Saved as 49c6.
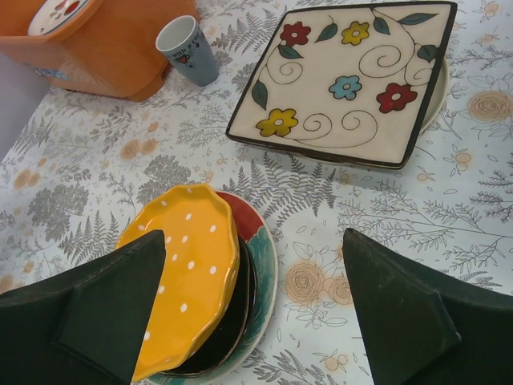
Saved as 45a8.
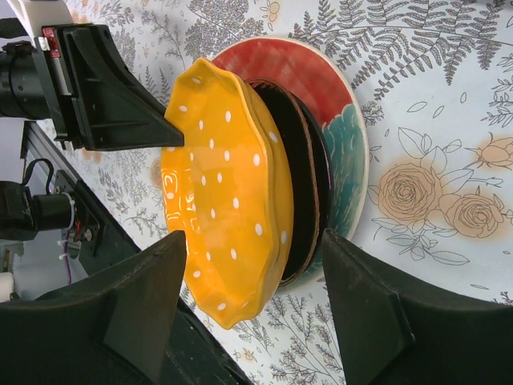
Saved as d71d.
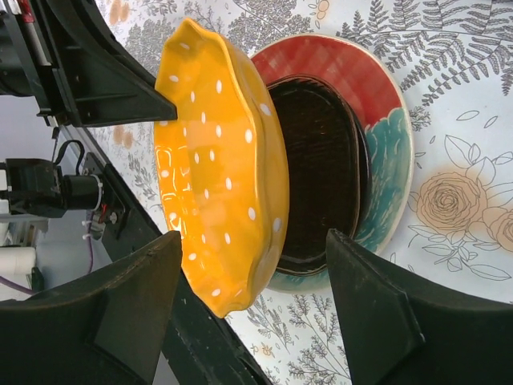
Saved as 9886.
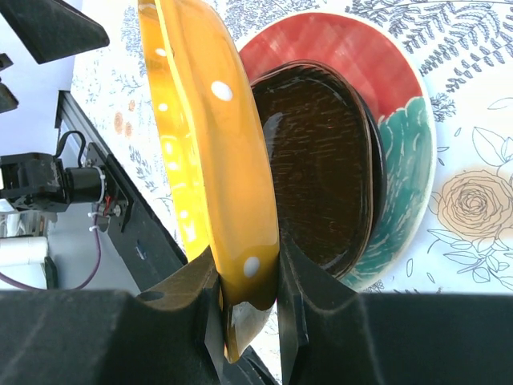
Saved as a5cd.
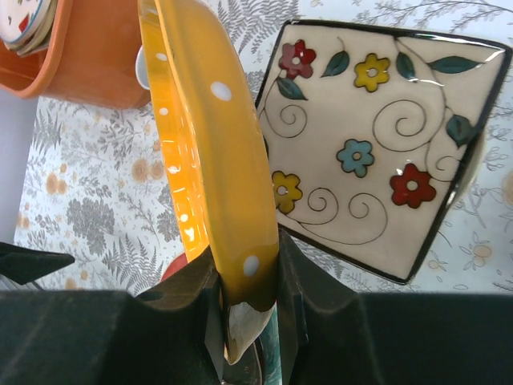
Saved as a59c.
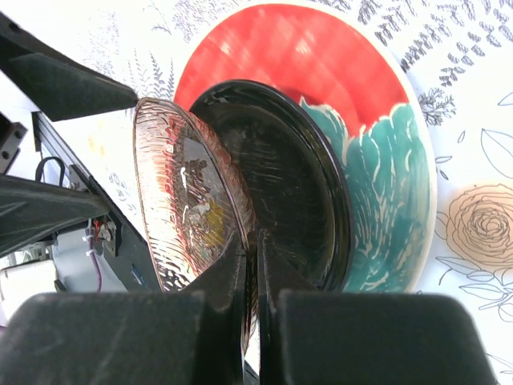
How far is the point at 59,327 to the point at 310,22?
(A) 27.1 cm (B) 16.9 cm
B
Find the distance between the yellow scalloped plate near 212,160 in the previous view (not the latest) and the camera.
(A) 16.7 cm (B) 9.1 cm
B
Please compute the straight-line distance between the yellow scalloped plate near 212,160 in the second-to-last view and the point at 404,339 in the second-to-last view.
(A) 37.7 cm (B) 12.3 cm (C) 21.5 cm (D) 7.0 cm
D
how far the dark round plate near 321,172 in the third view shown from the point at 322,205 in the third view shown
2.3 cm
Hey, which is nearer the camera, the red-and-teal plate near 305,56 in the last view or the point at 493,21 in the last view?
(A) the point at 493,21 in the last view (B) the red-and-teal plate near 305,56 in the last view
A
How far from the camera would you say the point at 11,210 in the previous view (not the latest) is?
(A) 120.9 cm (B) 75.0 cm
B
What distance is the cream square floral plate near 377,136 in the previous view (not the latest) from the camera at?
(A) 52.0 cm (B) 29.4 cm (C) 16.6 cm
B
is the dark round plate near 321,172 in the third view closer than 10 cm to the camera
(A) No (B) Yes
A
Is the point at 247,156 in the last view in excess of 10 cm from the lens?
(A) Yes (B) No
A
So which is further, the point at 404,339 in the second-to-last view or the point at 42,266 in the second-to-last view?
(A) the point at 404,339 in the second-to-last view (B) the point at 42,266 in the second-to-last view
B
